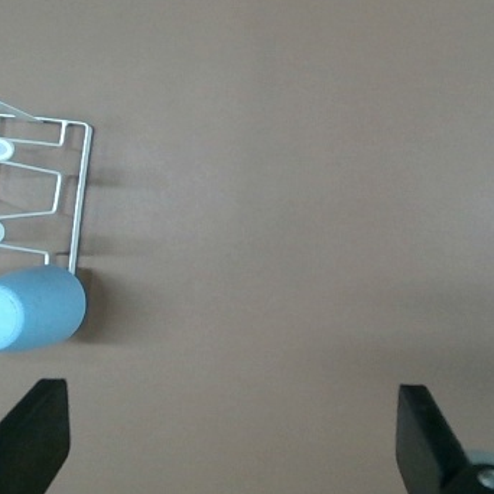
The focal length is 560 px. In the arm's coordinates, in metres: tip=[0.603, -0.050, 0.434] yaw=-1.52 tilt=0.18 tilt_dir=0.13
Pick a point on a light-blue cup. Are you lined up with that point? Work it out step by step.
Light-blue cup: pixel (28, 309)
Where the gripper would land: (267, 300)
Gap right in the picture ≈ -0.190 m
Gap up in the picture ≈ 0.007 m
Picture right, in the arm's axes = (cos(yaw), sin(yaw)) = (cos(-1.52), sin(-1.52)) = (0.051, -0.999)
Picture up, in the arm's axes = (-sin(yaw), cos(yaw)) = (0.999, 0.051)
Move = gap right * picture right + gap up * picture up = -0.190 * (0.051, -0.999) + 0.007 * (0.999, 0.051) = (-0.003, 0.190) m
New position = tip + move = (0.603, -0.050) + (-0.003, 0.190) = (0.600, 0.140) m
Length of the move = sqrt((-0.003)^2 + 0.190^2) = 0.190 m
Lined up (within 0.02 m)? 0.190 >= 0.02, so no
